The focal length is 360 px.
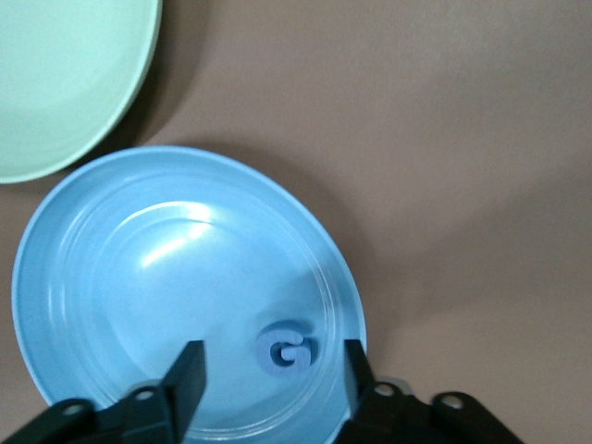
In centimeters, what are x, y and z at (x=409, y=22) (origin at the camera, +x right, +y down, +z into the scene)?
(5.2, -9.5, 16.7)

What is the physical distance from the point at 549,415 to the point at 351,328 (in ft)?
0.401

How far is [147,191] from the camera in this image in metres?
0.195

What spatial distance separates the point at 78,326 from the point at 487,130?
0.255 m

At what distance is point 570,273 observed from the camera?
0.178 meters

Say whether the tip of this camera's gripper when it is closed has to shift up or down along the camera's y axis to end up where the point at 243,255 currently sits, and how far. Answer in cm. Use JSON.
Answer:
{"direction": "up", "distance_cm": 4.2}

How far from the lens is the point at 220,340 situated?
0.211 metres

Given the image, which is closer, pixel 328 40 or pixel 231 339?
pixel 328 40

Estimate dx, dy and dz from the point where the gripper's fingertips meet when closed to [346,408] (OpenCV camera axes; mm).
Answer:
(36, 37, 23)

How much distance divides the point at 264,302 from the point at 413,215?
0.310ft

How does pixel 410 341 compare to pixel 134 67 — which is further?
pixel 410 341

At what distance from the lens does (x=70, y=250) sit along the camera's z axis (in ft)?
0.674

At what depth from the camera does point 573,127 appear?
16.5 cm

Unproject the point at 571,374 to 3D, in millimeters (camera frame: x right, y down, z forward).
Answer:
(144, 80, 187)

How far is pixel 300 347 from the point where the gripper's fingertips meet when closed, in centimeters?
3.0

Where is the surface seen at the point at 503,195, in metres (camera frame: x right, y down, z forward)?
(0.101, -0.014, 0.175)

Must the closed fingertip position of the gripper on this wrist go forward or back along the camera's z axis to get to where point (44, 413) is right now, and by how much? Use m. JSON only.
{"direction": "back", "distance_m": 0.061}

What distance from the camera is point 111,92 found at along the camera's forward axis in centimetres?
18.5

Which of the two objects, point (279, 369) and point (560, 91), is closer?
point (560, 91)

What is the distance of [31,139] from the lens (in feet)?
0.644

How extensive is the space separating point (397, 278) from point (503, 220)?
0.060 meters

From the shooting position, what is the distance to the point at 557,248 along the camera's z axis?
0.578ft

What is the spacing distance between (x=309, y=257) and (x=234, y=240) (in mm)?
43

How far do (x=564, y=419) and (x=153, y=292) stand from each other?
0.241 metres

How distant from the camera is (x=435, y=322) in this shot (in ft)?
0.635
